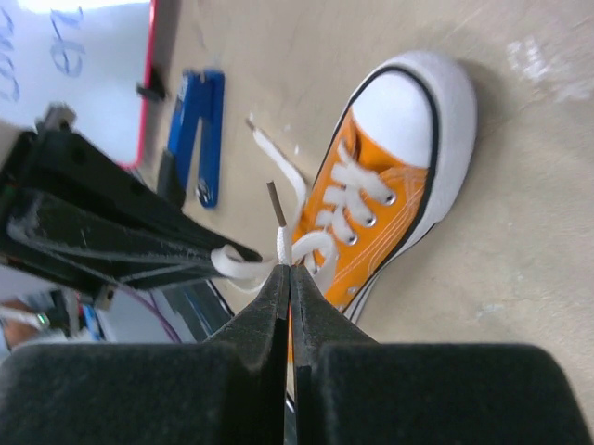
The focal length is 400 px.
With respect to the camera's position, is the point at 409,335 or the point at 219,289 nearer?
the point at 409,335

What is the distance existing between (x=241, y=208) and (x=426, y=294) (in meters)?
0.222

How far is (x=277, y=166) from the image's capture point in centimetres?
35.9

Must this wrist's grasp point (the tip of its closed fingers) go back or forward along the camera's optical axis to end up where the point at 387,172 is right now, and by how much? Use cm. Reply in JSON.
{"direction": "forward", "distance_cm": 6.1}

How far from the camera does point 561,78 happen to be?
18.3 cm

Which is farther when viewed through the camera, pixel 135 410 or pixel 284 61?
pixel 284 61

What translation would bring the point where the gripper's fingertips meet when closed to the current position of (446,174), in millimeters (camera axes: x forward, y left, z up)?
(55, -78, 42)

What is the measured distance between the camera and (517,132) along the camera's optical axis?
20.1 centimetres

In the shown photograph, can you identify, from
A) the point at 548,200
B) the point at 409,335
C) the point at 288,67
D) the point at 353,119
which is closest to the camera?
the point at 548,200

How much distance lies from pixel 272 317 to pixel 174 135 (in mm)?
354

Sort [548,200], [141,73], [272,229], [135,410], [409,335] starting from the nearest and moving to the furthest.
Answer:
[135,410], [548,200], [409,335], [272,229], [141,73]

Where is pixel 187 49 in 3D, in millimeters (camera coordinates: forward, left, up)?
(450, 123, 193)

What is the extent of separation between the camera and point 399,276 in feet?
0.901

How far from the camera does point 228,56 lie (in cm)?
38.8

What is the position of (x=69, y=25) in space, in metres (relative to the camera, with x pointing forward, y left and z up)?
(0.459, 0.262, 0.226)

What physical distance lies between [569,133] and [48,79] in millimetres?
563

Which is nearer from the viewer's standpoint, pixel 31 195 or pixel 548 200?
pixel 31 195

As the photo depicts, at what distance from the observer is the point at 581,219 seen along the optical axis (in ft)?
0.610

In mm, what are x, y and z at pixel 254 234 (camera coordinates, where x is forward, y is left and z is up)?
(410, 43, -12)

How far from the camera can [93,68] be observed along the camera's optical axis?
490mm

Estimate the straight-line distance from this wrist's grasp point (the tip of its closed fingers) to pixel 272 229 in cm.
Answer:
23.6

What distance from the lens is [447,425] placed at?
0.098 feet

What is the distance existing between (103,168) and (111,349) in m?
0.180

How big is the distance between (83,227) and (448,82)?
182 millimetres

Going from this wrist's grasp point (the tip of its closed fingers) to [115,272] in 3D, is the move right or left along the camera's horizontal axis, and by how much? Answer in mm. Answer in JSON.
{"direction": "left", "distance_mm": 98}

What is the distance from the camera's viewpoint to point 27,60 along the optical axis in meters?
0.494

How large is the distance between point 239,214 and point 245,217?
0.036 feet
